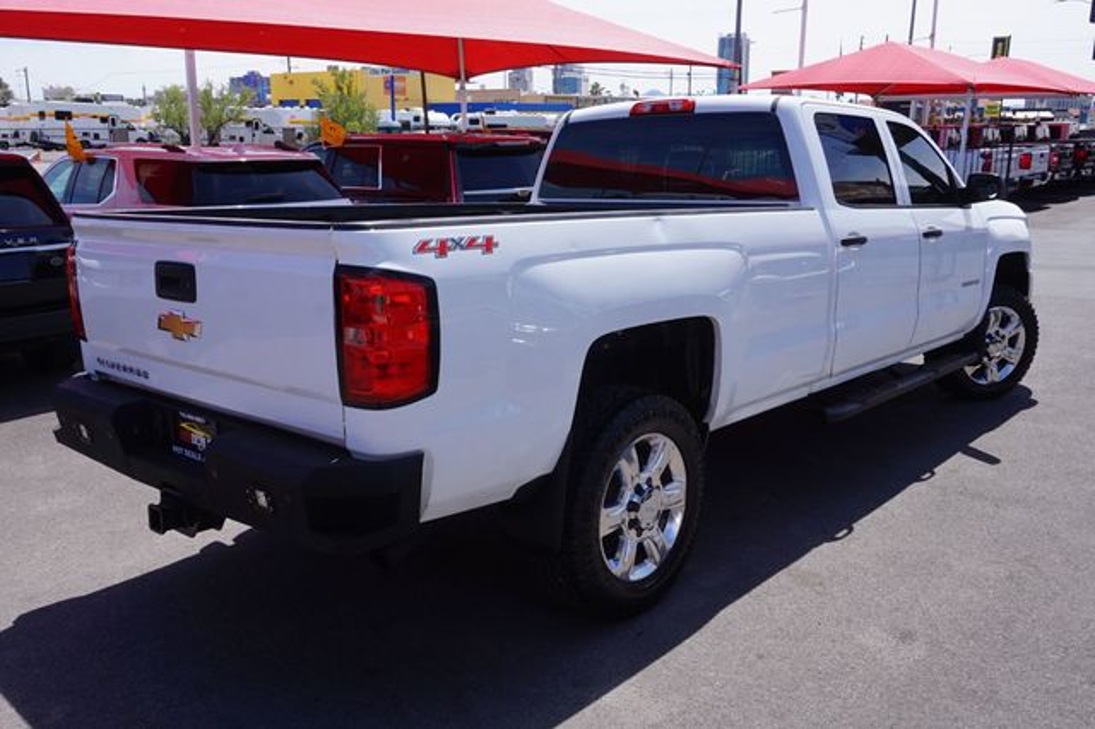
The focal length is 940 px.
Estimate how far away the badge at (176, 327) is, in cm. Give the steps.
Opposite edges: (157, 318), (199, 334)
Physical size ≈ 14.5 cm
Apparent size = √((199 − 157)² + (334 − 318)²) = 45 px
Depth = focal length × physical size / apparent size = 940 × 14.5 / 45 = 302.9 cm
